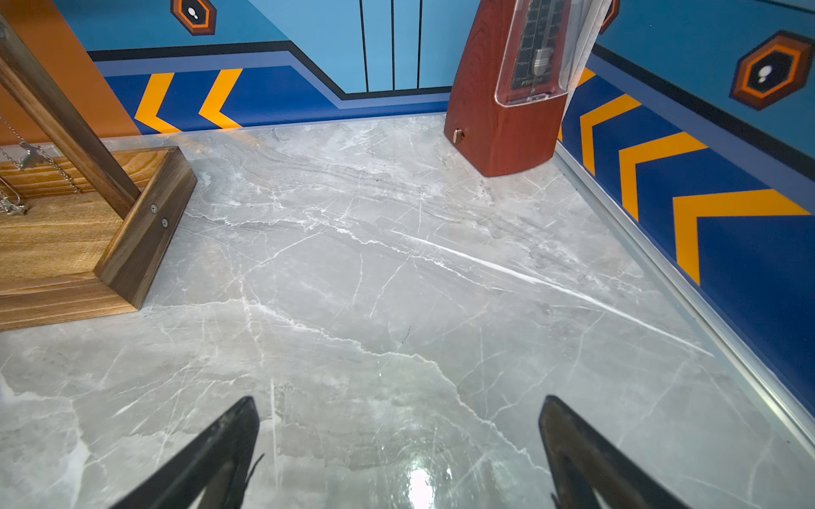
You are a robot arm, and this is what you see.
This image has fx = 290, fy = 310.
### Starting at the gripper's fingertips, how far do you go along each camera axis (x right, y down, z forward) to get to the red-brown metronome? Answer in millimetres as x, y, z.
(96, -169, 167)

